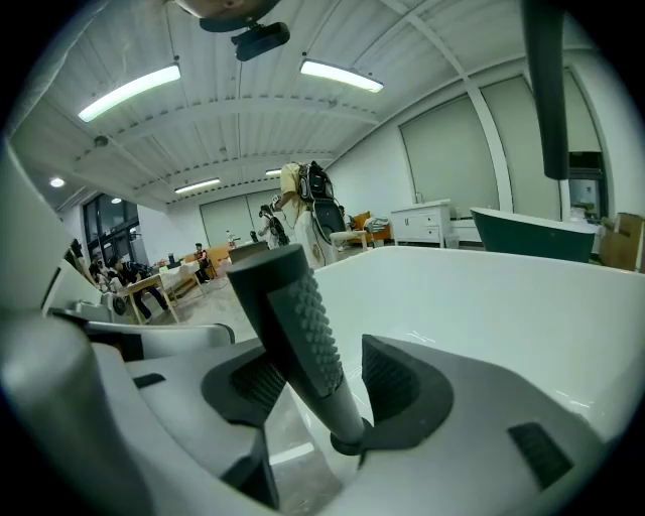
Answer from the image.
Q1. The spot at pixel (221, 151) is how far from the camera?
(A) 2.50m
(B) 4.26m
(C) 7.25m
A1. (A)

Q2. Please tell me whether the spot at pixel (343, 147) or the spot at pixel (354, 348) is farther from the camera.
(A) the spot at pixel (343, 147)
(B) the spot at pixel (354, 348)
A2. (A)

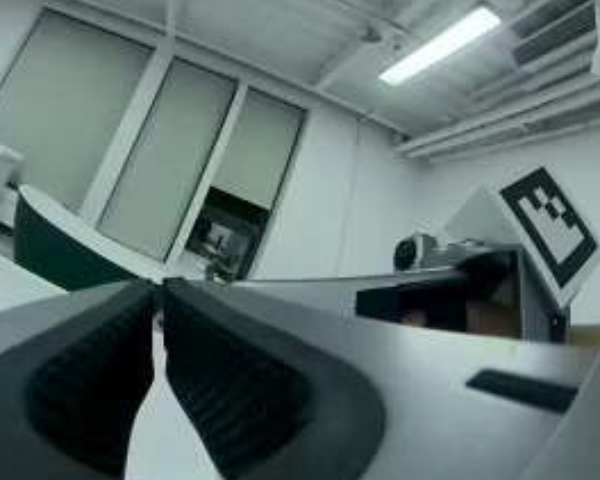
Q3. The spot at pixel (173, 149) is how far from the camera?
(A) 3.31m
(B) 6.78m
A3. (A)

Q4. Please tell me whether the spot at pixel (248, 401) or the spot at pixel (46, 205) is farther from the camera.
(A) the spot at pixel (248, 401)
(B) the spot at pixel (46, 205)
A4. (B)

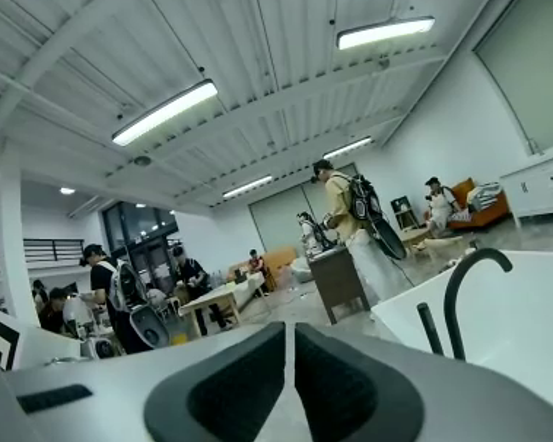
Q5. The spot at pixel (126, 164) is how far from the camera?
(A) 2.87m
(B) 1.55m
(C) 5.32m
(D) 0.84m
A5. (A)

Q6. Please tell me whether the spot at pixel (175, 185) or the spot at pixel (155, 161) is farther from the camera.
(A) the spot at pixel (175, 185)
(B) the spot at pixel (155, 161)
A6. (A)

